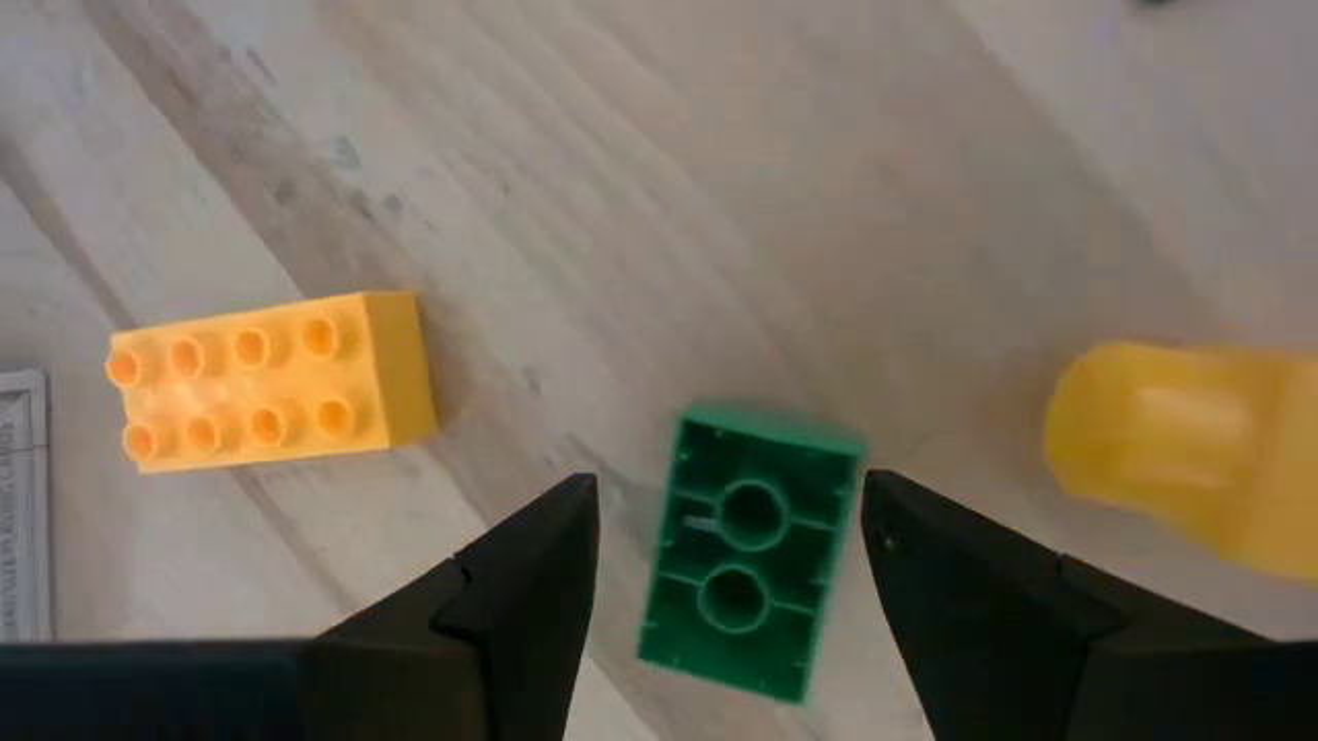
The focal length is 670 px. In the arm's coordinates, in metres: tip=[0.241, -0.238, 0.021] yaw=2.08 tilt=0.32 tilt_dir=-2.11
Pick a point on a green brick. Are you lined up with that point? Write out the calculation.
Green brick: at (746, 554)
Where the gripper would land: (727, 487)
Offset right in the image ≈ 0.004 m
Offset up in the image ≈ -0.011 m
Image right, in the arm's axes = (cos(yaw), sin(yaw)) = (cos(2.08), sin(2.08)) = (-0.487, 0.873)
Image up, in the arm's axes = (-sin(yaw), cos(yaw)) = (-0.873, -0.487)
Move = offset right · image right + offset up · image up = 0.004 · (-0.487, 0.873) + (-0.011) · (-0.873, -0.487) = (0.008, 0.009) m
New position = tip + move = (0.241, -0.238) + (0.008, 0.009) = (0.249, -0.229) m
Distance to move = √(0.008² + 0.009²) = 0.012 m
Lined up (within 0.02 m)? 0.012 < 0.02, so yes
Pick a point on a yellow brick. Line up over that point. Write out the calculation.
Yellow brick: at (272, 379)
Where the gripper would land: (727, 487)
Offset right in the image ≈ -0.090 m
Offset up in the image ≈ 0.017 m
Image right, in the arm's axes = (cos(yaw), sin(yaw)) = (cos(2.08), sin(2.08)) = (-0.487, 0.873)
Image up, in the arm's axes = (-sin(yaw), cos(yaw)) = (-0.873, -0.487)
Move = offset right · image right + offset up · image up = -0.090 · (-0.487, 0.873) + 0.017 · (-0.873, -0.487) = (0.029, -0.087) m
New position = tip + move = (0.241, -0.238) + (0.029, -0.087) = (0.270, -0.325) m
Distance to move = √(0.029² + (-0.087)²) = 0.092 m
Lined up already (within 0.02 m)? 0.092 ≥ 0.02, so no
